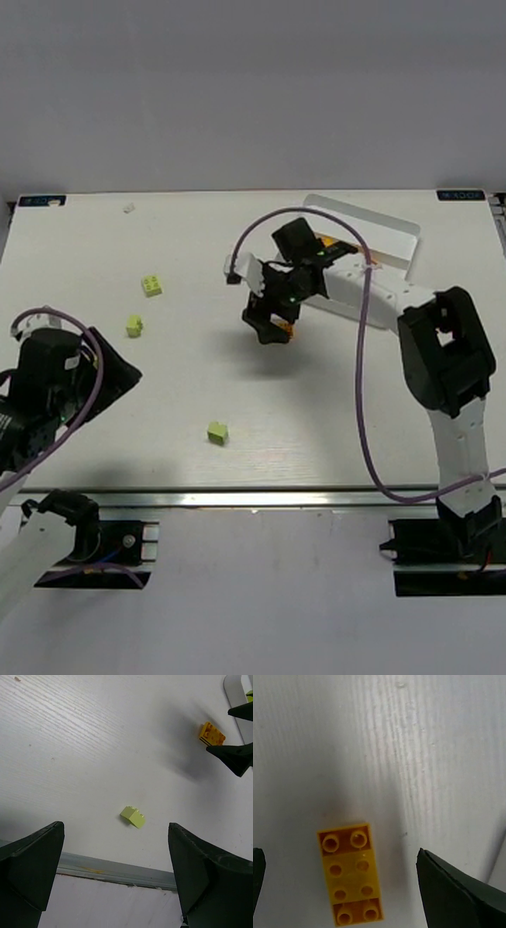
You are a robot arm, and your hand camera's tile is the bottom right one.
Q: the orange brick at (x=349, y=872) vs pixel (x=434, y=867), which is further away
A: The orange brick at (x=349, y=872).
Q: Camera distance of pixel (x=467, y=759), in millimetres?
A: 184 millimeters.
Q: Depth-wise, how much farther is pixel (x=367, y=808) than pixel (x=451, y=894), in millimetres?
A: 82 millimeters.
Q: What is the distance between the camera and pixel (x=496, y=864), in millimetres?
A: 196 millimeters.
